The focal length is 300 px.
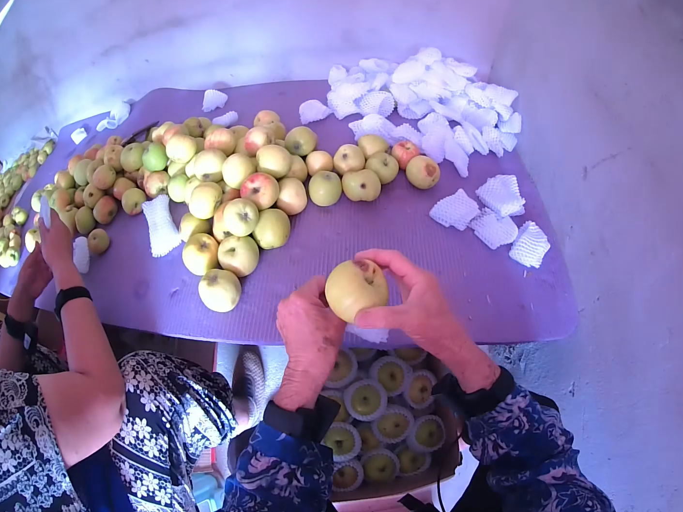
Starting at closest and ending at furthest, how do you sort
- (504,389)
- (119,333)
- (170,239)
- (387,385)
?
(504,389)
(170,239)
(387,385)
(119,333)

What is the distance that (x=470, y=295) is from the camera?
1.449ft

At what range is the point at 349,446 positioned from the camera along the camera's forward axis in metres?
0.479

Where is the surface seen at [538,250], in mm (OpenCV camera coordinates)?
(358, -14, 458)

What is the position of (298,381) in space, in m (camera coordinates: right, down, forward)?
(-0.045, 0.128, 0.285)

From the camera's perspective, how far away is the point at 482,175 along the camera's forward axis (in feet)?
1.913

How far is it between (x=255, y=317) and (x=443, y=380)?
11.08 inches

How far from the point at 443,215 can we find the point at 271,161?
310 mm

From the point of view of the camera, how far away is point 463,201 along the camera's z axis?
1.644 feet

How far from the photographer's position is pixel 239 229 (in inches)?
16.61

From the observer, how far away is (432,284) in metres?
0.290

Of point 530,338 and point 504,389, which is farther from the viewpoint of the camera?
point 530,338

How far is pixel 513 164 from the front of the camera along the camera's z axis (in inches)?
24.49

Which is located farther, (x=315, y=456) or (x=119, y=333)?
(x=119, y=333)

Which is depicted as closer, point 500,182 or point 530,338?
point 530,338

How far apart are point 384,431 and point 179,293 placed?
466mm

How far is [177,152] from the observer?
1.643 feet

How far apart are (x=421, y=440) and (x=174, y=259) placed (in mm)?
591

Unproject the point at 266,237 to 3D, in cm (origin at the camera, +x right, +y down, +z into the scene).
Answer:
(-11.7, -3.0, 45.8)

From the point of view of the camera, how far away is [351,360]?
22.34 inches

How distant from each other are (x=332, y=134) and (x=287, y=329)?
0.540 metres

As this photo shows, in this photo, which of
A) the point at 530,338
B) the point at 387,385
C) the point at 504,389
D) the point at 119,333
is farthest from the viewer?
the point at 119,333

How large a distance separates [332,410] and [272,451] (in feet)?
0.323
